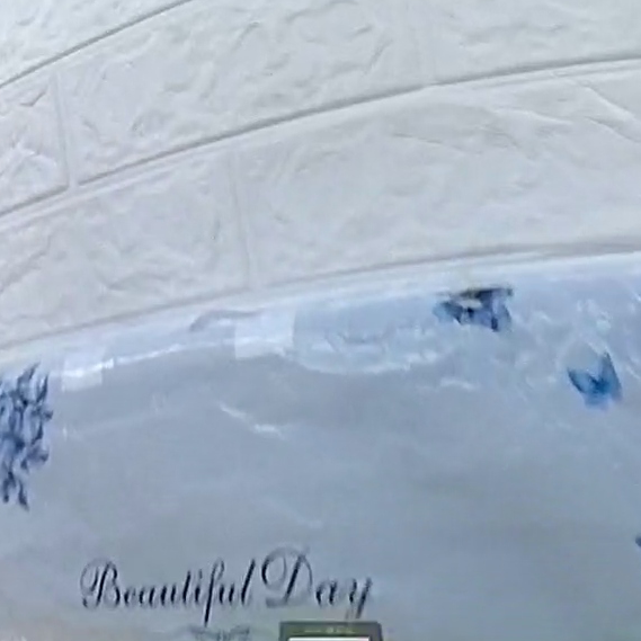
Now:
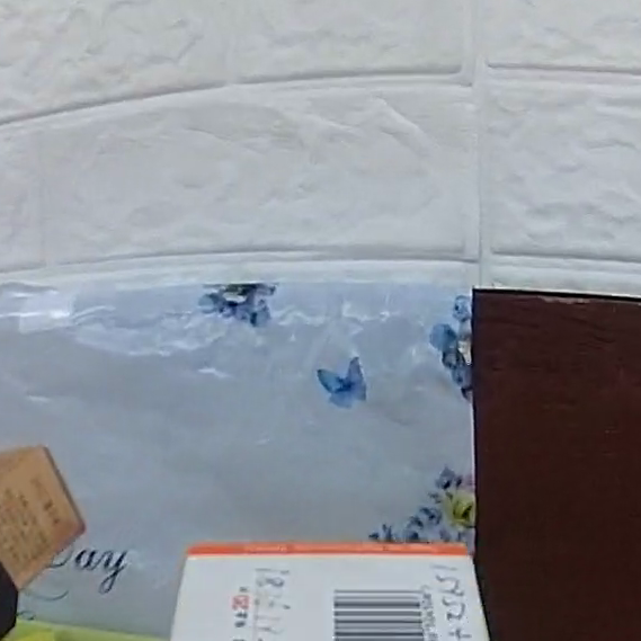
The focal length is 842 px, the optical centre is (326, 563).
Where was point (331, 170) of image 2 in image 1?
[549, 165]
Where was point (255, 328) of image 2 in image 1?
[497, 333]
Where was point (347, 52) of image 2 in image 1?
[546, 43]
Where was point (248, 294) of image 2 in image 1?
[484, 299]
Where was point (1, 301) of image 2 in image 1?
[209, 330]
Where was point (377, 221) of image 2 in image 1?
[605, 213]
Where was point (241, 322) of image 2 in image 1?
[481, 329]
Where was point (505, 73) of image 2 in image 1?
out of view
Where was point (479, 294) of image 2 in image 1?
out of view
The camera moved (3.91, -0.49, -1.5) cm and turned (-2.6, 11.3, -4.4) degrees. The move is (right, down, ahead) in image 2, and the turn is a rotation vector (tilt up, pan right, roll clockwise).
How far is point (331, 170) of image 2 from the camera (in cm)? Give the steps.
Same point in image 1: (549, 165)
Lens distortion: too large to triangulate
Estimated depth ≈ 31.6 cm
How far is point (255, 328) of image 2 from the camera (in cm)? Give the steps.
Same point in image 1: (497, 333)
Lens distortion: too large to triangulate
Estimated depth ≈ 32.4 cm
